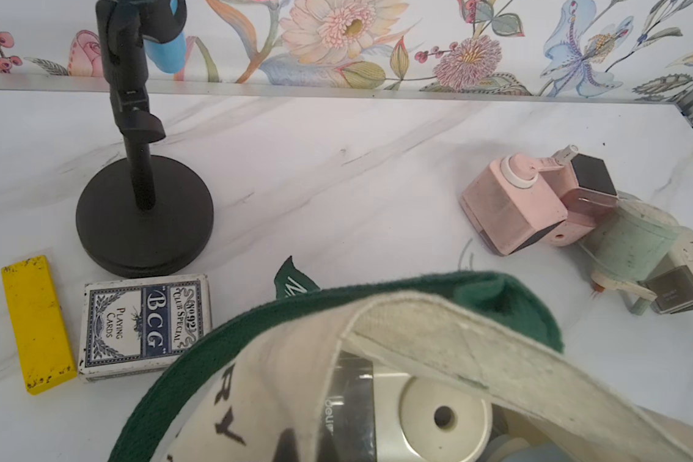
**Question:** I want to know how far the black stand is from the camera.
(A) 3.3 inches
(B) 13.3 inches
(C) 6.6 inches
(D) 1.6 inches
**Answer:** B

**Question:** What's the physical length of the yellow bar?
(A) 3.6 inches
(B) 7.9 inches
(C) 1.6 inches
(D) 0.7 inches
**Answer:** A

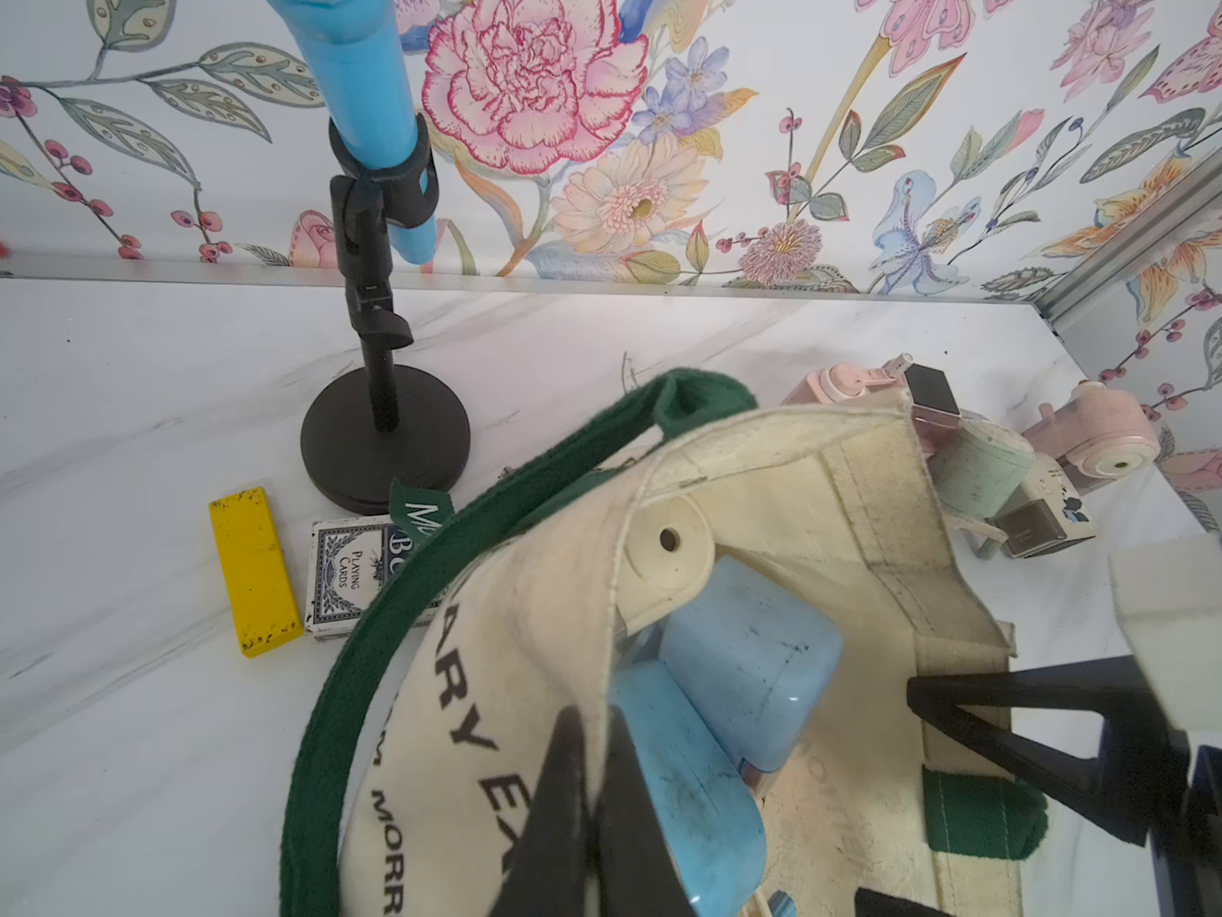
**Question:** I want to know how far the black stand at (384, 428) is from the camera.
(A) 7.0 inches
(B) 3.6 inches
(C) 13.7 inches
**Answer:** C

